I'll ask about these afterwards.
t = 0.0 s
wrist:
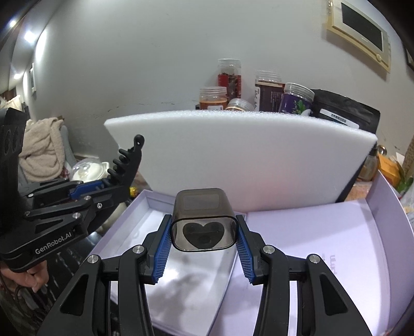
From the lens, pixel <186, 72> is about 387mm away.
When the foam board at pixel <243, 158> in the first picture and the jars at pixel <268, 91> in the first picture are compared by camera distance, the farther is the jars.
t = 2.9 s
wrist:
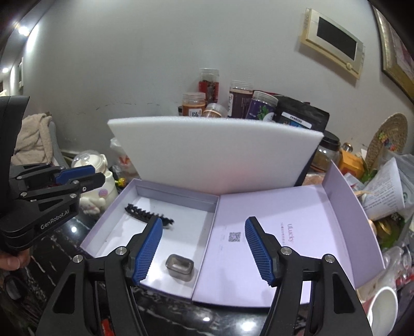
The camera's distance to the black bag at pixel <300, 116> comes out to 252mm.
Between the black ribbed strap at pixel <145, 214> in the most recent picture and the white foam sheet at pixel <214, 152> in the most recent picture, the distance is 201mm.
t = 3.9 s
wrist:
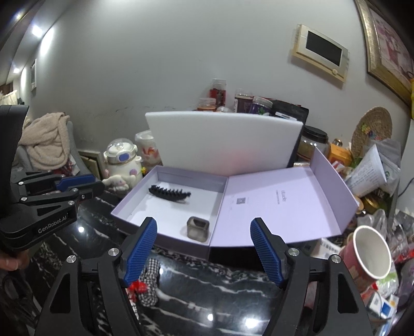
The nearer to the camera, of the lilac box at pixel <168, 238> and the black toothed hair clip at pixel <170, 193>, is the lilac box.
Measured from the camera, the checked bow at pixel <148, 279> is 219mm away.
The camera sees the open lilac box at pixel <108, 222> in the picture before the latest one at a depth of 291mm.
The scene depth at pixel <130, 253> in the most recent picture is 72mm.
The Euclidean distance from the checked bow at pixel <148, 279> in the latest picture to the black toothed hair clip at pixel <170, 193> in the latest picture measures 231mm.
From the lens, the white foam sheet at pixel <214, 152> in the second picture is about 250mm away.
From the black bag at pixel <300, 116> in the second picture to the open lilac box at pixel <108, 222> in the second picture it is 450mm.
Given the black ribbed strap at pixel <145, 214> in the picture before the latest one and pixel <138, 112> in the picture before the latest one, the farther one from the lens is pixel <138, 112> in the picture before the latest one.
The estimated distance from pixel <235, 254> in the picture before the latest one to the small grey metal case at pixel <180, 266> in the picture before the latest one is 88mm.
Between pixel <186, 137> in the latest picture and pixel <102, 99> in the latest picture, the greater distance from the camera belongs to pixel <102, 99> in the latest picture.
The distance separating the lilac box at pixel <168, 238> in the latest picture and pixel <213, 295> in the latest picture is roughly 134mm.
